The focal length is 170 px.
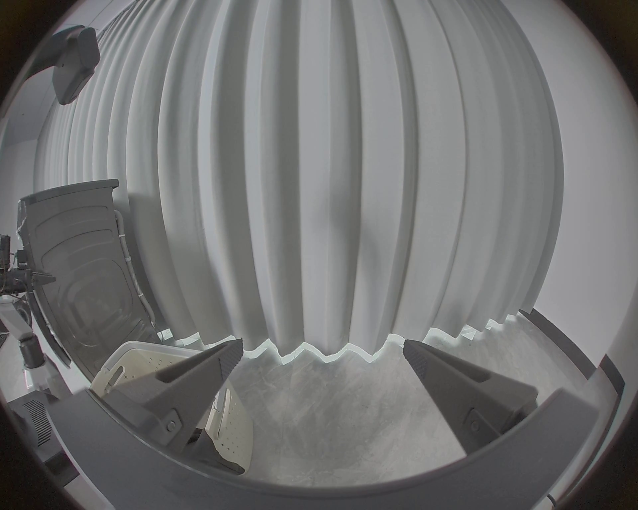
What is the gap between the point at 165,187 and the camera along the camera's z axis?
1.557 feet

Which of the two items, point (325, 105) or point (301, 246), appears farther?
point (301, 246)

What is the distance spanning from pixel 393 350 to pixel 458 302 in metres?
0.388

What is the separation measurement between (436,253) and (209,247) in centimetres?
88.1

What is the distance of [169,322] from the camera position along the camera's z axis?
66.3 centimetres

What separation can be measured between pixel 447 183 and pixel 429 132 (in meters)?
0.192

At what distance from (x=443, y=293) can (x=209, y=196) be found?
965 mm

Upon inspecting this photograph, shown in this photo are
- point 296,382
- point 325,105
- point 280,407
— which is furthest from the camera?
point 296,382

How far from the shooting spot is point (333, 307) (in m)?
0.629

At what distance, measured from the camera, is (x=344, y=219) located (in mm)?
540

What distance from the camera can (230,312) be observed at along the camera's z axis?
0.672m

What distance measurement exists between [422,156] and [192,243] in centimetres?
93.1

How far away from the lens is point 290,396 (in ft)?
1.759

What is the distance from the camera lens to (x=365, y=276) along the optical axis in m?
0.627

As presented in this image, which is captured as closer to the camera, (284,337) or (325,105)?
(325,105)

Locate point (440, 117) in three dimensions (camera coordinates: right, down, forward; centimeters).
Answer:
(41.9, -47.5, 41.7)

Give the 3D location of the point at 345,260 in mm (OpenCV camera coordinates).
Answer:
(88, 19, 585)

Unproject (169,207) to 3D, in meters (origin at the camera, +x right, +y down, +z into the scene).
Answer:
(-0.556, -0.177, 0.504)

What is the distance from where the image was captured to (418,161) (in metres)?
0.518

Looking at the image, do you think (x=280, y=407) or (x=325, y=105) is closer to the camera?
(x=325, y=105)

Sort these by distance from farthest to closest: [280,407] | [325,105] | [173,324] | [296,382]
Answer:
1. [173,324]
2. [296,382]
3. [280,407]
4. [325,105]

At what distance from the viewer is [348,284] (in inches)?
24.80

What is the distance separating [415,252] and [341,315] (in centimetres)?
38.3
